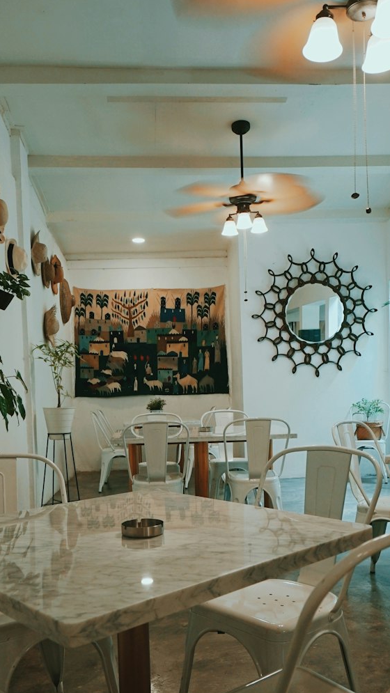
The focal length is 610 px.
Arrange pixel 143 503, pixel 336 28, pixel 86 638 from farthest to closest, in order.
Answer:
1. pixel 336 28
2. pixel 143 503
3. pixel 86 638

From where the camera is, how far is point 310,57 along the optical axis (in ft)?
8.18

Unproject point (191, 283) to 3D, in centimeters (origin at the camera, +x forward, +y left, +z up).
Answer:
(758, 6, 76)

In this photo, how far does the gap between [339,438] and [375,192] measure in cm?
315

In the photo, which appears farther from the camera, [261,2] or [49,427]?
[49,427]

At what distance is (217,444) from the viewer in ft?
18.4

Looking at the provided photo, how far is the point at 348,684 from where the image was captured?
1.90 m

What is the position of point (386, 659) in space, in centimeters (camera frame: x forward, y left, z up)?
(225, -70, -115)

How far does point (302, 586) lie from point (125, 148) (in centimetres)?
400

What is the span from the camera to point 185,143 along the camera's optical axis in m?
4.86

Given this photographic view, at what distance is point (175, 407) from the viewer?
7.42 m

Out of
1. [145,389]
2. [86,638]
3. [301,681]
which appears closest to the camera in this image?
[86,638]

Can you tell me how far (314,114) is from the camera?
4.53 m

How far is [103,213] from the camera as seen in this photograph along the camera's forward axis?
6.14 m

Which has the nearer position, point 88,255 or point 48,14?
point 48,14

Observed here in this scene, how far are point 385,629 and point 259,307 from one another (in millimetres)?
4207

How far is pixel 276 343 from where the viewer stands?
6.42m

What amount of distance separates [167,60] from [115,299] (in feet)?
12.9

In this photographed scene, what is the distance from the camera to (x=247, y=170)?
530 cm

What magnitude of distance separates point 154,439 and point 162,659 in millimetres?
1580

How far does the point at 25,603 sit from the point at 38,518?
2.23ft

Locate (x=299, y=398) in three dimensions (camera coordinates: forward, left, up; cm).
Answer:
(637, -106, -54)

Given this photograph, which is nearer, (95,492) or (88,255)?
(95,492)
